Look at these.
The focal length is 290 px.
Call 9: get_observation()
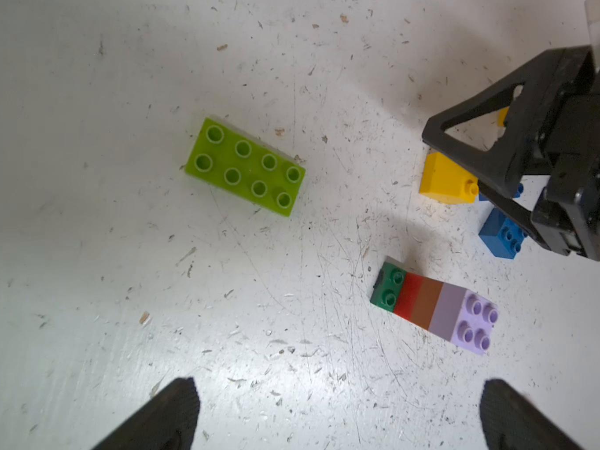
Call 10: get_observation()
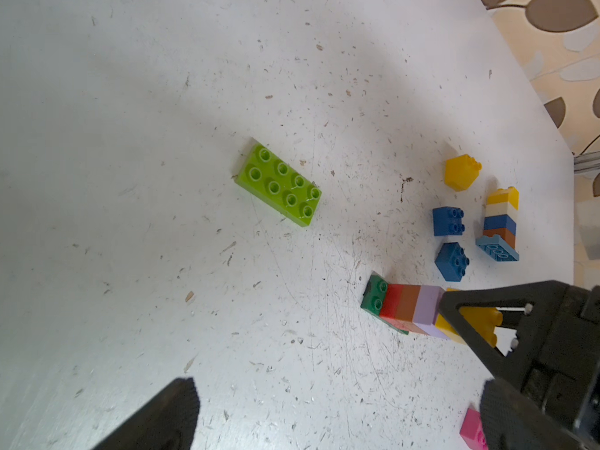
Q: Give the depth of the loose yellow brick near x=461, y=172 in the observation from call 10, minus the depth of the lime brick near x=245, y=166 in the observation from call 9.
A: 0.193 m.
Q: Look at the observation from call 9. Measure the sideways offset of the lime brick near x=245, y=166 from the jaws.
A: Left by 0.055 m.
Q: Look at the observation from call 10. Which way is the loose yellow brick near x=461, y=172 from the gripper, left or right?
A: Right.
